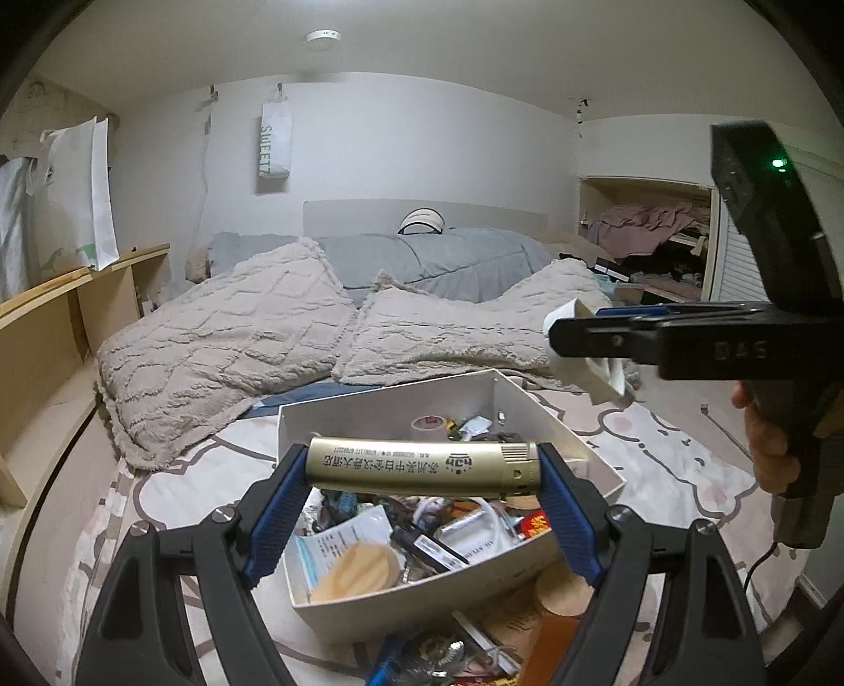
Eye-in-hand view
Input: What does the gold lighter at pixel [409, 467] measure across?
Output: Measured across, the gold lighter at pixel [409, 467] comes to 1.8 cm.
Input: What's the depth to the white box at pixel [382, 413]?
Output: The camera is separated from the white box at pixel [382, 413] by 42.5 cm.
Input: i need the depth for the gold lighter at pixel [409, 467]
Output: The range from the camera to the gold lighter at pixel [409, 467] is 10.2 cm.
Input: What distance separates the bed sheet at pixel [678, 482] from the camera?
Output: In this image, the depth of the bed sheet at pixel [678, 482] is roughly 34.9 cm.
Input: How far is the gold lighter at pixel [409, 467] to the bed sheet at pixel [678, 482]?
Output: distance from the gold lighter at pixel [409, 467] to the bed sheet at pixel [678, 482] is roughly 49.0 cm
